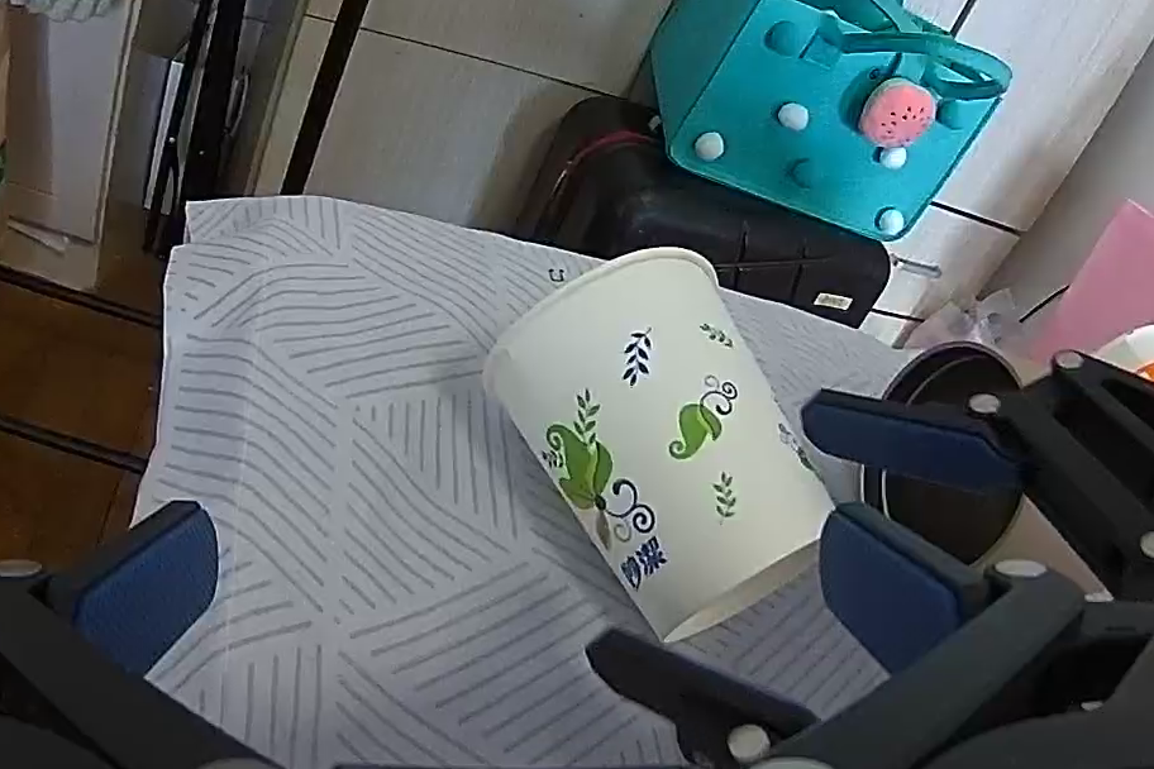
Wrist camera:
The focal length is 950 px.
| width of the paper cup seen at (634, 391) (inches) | 2.1 |
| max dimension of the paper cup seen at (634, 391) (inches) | 3.3 |
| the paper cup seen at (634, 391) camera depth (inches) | 8.1 |
